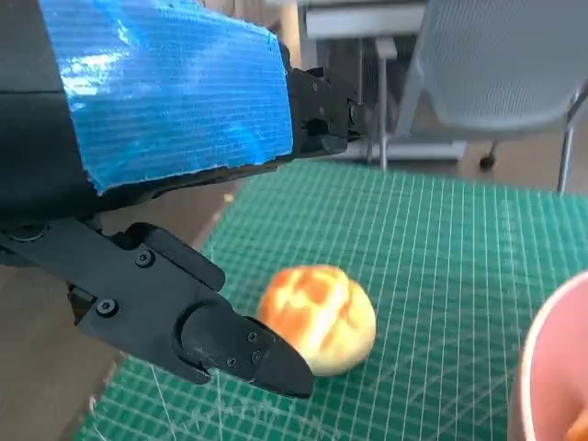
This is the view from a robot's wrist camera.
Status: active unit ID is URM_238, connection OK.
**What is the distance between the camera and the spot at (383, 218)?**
34.7 cm

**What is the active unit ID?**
The active unit ID is URM_238.

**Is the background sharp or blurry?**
Blurry

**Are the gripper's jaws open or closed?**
They are open.

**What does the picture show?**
A black robot gripper with blue tape is held over a round, browned bun on a green grid mat, with a pink container at the right and a chair behind.

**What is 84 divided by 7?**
It's 12.

